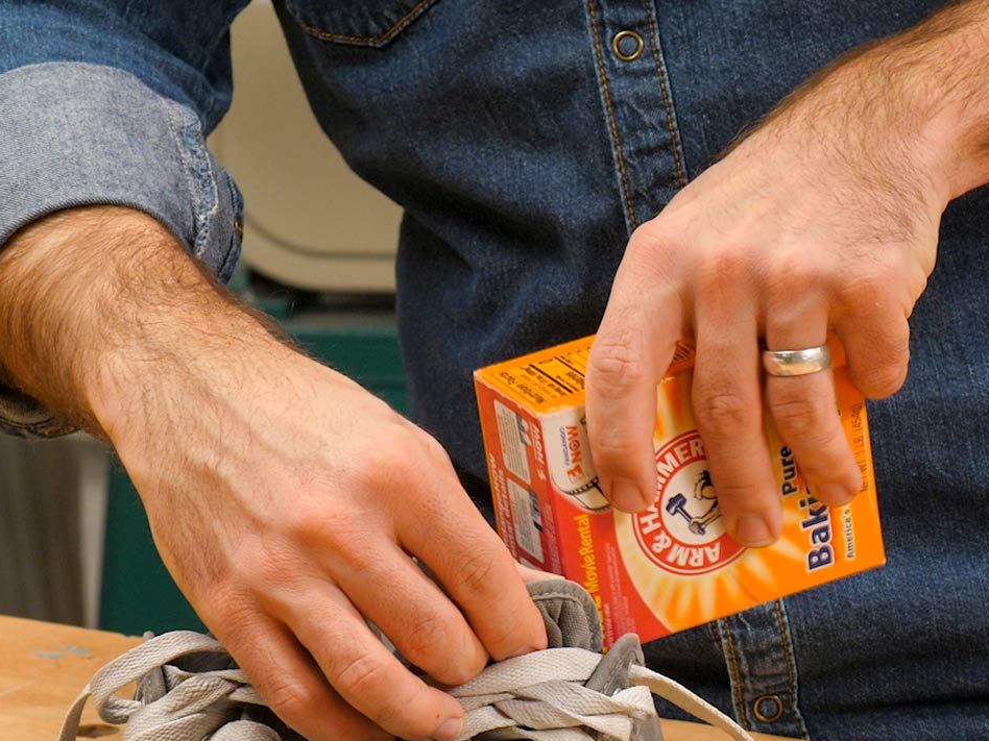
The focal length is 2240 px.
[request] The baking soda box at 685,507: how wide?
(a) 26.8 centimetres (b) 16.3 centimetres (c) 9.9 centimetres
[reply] (c) 9.9 centimetres
